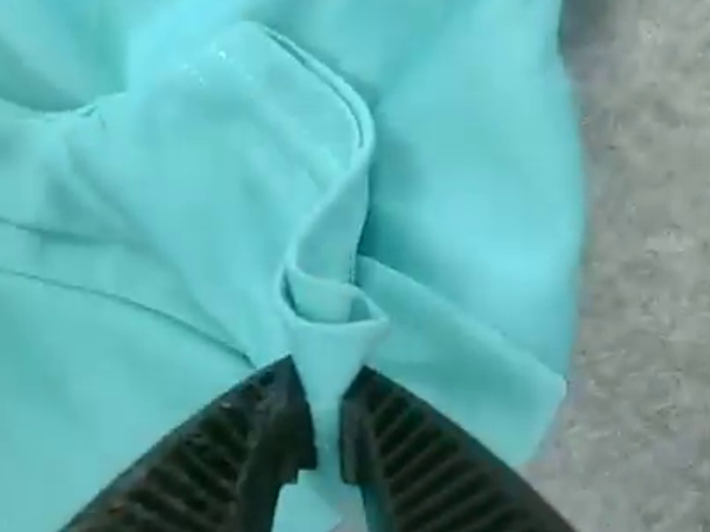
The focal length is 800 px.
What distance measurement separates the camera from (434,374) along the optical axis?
0.169 meters

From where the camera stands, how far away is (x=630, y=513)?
0.673 feet

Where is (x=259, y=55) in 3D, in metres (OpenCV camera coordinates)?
(-0.020, -0.044, 0.166)

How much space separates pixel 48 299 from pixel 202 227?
1.56 inches

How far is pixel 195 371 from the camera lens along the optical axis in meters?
0.180

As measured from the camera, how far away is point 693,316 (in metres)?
0.196

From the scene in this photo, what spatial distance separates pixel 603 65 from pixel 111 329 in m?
0.127

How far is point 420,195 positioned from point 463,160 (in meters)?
0.012

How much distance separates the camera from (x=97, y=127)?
16.7 cm

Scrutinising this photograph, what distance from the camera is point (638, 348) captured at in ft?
0.646

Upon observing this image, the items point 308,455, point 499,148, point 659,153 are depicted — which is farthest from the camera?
point 659,153

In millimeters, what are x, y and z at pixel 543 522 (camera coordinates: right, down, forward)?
(22, 30, 94)

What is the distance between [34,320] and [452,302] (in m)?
0.092

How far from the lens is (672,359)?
0.198 meters

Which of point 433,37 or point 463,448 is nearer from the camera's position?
point 463,448

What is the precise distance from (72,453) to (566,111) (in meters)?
0.133

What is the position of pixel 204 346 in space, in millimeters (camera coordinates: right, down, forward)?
(-34, 18, 179)

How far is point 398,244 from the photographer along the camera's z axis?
171 millimetres

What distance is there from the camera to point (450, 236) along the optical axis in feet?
0.552

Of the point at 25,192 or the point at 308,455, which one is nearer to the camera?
the point at 308,455

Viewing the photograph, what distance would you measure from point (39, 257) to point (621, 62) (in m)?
0.138

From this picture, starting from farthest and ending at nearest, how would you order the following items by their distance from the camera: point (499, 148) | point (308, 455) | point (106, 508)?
1. point (499, 148)
2. point (308, 455)
3. point (106, 508)

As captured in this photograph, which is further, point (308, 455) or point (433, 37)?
point (433, 37)
